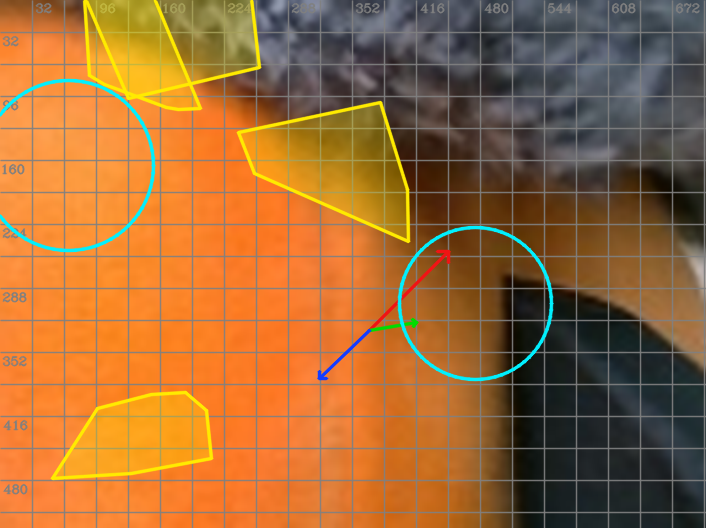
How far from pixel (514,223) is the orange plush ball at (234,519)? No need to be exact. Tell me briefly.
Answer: About 3 centimetres apart.
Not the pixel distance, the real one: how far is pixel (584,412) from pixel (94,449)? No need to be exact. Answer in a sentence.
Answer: It comes to 3 centimetres.
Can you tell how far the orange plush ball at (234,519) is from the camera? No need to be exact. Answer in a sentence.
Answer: It's roughly 8 centimetres from the lens.
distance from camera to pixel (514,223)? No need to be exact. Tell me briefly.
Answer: About 10 centimetres.
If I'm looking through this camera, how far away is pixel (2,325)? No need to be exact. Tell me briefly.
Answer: Looks like 8 centimetres.
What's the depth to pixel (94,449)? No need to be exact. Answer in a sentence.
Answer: That's 8 centimetres.
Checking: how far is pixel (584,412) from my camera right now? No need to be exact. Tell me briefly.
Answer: Somewhere near 8 centimetres.
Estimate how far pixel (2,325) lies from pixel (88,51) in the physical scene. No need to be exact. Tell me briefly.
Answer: Best guess: 2 centimetres.
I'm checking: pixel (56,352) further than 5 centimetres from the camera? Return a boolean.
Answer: True
